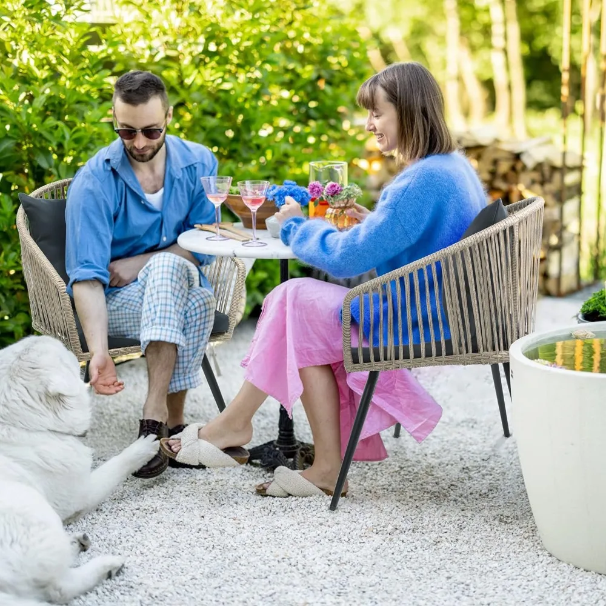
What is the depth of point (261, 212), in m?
3.107
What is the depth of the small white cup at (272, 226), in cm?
293.1
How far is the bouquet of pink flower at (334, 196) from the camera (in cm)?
287.3
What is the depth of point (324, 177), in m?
2.973
